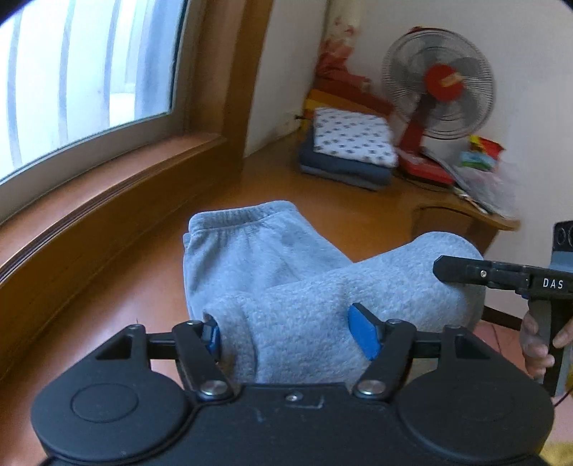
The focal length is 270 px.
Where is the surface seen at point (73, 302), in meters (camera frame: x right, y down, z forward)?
(-0.268, 0.066, 0.233)

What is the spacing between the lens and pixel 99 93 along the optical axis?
11.18 inches

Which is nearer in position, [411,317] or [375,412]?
[375,412]

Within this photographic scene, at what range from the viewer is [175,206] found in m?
0.417

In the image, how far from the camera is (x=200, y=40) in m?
0.373

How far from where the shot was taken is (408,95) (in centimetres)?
82.3

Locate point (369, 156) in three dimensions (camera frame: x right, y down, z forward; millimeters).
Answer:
(183, -224, 624)

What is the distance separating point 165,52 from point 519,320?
2.400 m

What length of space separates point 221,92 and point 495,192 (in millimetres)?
1082

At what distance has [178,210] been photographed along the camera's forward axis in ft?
1.402

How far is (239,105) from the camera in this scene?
1.601 ft

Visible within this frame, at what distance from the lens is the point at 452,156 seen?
39.57 inches

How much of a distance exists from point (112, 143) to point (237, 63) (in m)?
0.269

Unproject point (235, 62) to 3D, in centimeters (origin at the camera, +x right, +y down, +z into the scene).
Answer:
(-11.3, -34.5, 40.4)

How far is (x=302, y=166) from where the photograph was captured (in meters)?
0.658

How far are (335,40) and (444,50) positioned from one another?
18.10 inches

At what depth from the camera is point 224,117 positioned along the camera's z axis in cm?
47.0

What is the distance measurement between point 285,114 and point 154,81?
55.8cm

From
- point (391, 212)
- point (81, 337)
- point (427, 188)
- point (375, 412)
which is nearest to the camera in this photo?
point (375, 412)

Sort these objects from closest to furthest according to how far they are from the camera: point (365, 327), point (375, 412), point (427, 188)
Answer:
point (375, 412), point (365, 327), point (427, 188)

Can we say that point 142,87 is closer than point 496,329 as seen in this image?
Yes

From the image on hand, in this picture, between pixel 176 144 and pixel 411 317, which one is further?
pixel 176 144

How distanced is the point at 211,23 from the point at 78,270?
1.532ft
